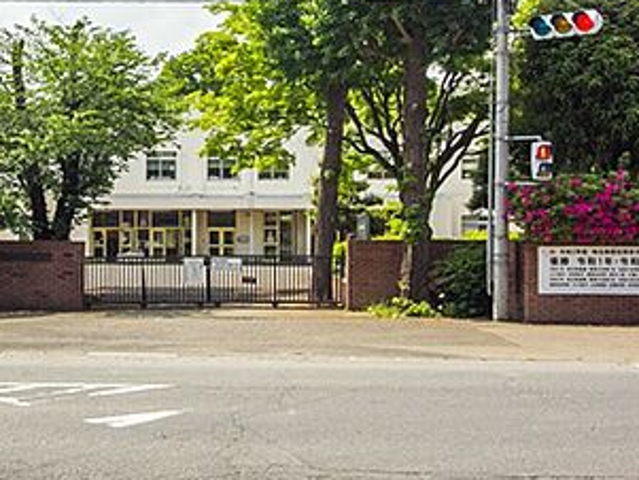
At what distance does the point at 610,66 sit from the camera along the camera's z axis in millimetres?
22186

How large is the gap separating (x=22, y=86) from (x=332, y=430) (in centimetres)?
1747

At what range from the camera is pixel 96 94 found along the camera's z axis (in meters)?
24.7

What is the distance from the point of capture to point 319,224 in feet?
96.6

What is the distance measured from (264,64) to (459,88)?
604 centimetres

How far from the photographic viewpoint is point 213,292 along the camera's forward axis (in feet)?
86.3

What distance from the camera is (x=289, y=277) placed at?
2684 cm

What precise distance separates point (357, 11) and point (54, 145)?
7.17 metres

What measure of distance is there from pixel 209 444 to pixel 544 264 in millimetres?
13564

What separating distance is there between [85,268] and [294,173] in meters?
28.3

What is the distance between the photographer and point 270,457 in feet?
29.0

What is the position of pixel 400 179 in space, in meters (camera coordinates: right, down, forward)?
(1.79, -1.37, 24.80)

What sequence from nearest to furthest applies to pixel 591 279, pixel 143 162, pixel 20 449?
pixel 20 449 → pixel 591 279 → pixel 143 162

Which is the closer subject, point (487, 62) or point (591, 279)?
point (591, 279)

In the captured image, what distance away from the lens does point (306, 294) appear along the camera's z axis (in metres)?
27.0

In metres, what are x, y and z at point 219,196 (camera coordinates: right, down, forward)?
(-4.87, -2.12, 52.93)

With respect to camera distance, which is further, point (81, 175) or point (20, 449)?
point (81, 175)

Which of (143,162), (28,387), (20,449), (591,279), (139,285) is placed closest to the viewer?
(20,449)

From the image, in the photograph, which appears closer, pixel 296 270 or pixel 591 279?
pixel 591 279

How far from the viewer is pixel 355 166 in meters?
31.8

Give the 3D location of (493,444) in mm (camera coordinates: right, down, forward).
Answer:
(1464, 1739, 9584)

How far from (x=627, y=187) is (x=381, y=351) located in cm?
705

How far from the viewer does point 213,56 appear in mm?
29939
